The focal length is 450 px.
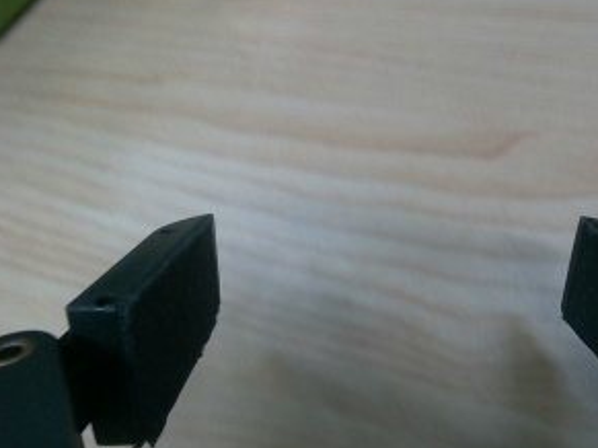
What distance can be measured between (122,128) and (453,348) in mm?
135

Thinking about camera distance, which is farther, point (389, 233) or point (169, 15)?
point (169, 15)

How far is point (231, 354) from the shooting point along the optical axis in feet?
0.386

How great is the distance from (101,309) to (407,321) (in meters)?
0.075

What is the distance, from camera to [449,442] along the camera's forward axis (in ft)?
0.323

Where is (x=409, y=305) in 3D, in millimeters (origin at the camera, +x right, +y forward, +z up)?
(29, 116, -21)

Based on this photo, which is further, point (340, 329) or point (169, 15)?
point (169, 15)

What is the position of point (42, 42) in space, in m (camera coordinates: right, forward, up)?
(-0.110, 0.204, 0.079)

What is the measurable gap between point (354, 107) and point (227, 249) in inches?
2.60

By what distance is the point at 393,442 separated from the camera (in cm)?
10.1

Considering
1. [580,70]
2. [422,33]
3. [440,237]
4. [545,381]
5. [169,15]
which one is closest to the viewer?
[545,381]

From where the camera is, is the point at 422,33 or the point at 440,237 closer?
the point at 440,237

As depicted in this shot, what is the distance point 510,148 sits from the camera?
0.136m

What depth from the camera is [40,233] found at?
0.149m

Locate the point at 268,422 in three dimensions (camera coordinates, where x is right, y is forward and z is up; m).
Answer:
(-0.007, 0.108, -0.047)

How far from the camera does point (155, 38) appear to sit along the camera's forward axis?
194mm

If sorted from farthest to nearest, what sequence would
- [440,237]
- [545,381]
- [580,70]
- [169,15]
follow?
[169,15] → [580,70] → [440,237] → [545,381]

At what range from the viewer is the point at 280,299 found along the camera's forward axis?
0.123m

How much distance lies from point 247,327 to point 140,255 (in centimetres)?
4.9

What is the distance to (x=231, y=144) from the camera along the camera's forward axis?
0.155 metres

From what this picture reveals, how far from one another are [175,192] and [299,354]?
0.222 ft

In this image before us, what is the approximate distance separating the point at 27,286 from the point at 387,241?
0.347 feet

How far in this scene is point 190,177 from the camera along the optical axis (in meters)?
0.150
